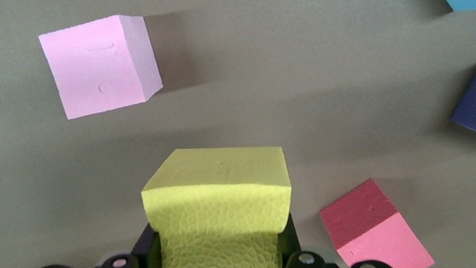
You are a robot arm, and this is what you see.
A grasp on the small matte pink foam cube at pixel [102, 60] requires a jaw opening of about 8 cm.
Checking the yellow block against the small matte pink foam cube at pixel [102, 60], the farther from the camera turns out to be the small matte pink foam cube.
